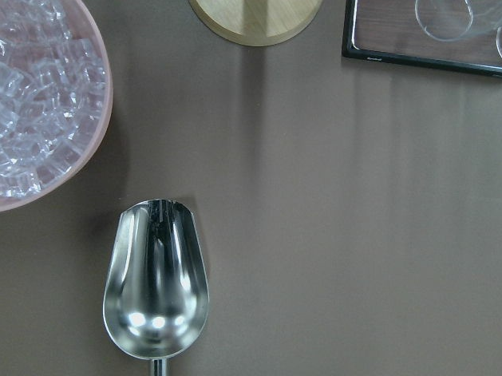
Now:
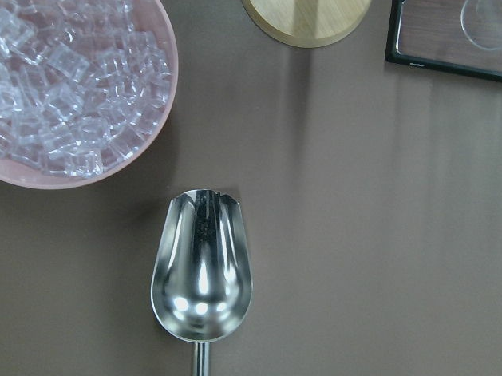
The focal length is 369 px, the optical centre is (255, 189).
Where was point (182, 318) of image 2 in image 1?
[138, 334]
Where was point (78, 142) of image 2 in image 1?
[14, 160]
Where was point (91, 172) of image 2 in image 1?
[26, 192]
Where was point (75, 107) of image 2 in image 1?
[10, 123]
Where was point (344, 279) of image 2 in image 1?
[308, 283]
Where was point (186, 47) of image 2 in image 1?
[132, 51]
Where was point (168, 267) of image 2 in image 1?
[121, 282]
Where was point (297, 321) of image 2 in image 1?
[262, 328]
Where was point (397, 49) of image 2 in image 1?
[353, 44]
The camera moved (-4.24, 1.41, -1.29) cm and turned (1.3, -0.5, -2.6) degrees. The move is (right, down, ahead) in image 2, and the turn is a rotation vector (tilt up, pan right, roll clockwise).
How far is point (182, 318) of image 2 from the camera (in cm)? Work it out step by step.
Match in image 1: (138, 334)
Lens distortion: small
Without the rotation = (138, 334) rotated by (-1.3, 0.5, 2.6) degrees = (134, 338)
Parallax in x = 134 - 182 = -48 px
Pixels from centre = 134 - 255 = -121 px
Depth = (focal length × move right - pixels from centre × move ahead) / parallax = (369 × (-4.24) - (-121) × (-1.29)) / (-48) = (-1564.56 - 156.09) / (-48) = -1720.65 / (-48) = 35.8 cm
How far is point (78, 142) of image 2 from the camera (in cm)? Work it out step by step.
Match in image 1: (14, 160)
Lens distortion: small
Without the rotation = (14, 160) rotated by (-1.3, 0.5, 2.6) degrees = (20, 158)
Parallax in x = 20 - 78 = -58 px
Pixels from centre = 20 - 255 = -235 px
Depth = (focal length × move right - pixels from centre × move ahead) / parallax = (369 × (-4.24) - (-235) × (-1.29)) / (-58) = (-1564.56 - 303.15) / (-58) = -1867.71 / (-58) = 32.2 cm
